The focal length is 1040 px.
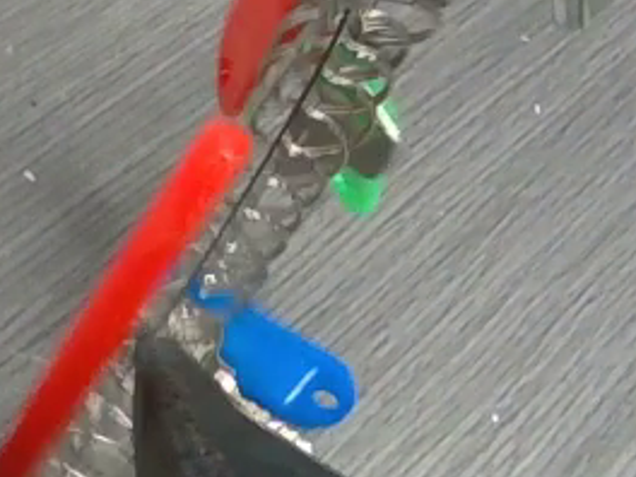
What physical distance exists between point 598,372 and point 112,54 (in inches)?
5.70

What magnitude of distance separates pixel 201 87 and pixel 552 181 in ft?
0.32

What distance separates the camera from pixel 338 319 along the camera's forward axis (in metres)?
0.26

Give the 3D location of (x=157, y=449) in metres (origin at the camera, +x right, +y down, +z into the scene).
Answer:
(-0.020, 0.026, 0.127)

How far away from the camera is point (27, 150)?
0.25 metres

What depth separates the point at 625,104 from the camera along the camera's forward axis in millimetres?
324

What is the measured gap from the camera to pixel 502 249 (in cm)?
28.6

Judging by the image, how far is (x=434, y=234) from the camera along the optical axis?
0.28 metres

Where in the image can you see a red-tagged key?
(258, 18)

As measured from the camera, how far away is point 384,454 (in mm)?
249

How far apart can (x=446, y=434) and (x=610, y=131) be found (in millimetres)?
108

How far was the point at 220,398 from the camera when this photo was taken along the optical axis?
116 mm

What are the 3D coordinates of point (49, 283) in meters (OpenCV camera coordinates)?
(-0.062, 0.010, 0.235)

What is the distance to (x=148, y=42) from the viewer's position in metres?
0.27
